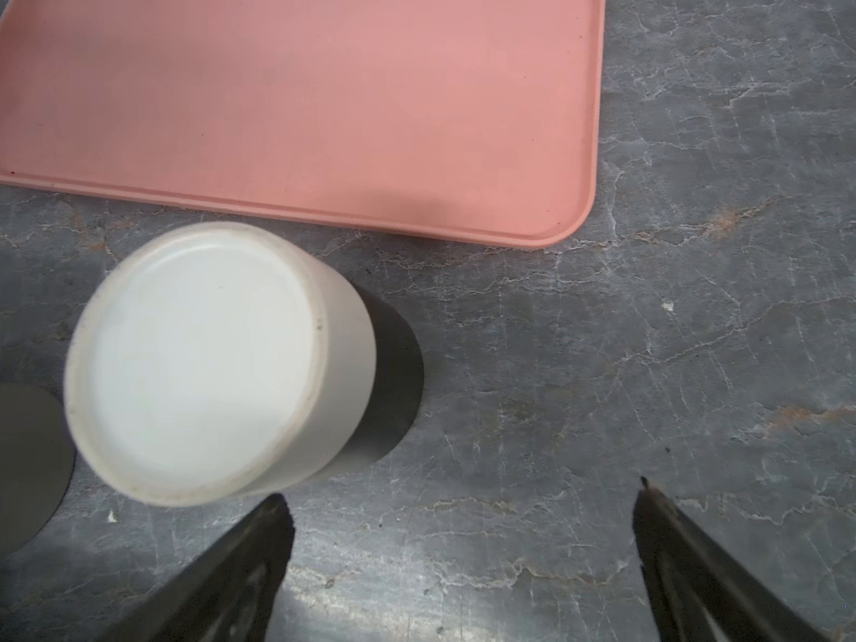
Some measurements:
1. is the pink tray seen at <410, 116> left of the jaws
Yes.
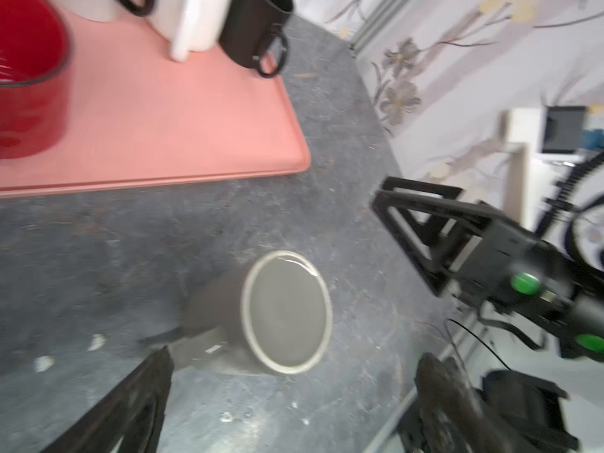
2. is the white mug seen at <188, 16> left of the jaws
Yes.
